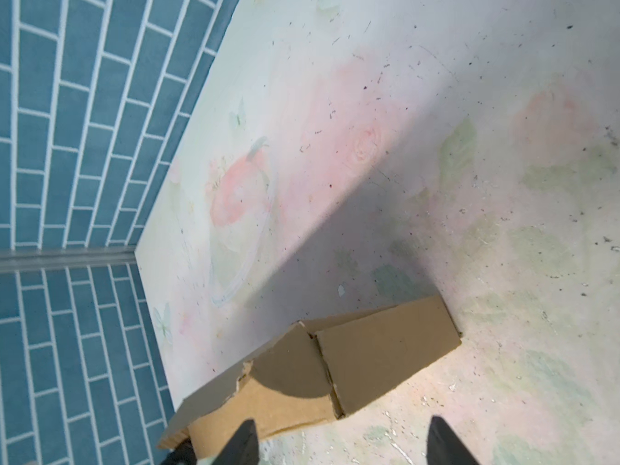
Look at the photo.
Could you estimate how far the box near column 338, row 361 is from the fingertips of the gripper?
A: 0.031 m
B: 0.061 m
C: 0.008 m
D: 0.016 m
B
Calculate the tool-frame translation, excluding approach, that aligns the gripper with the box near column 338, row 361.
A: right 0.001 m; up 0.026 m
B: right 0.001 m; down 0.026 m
B
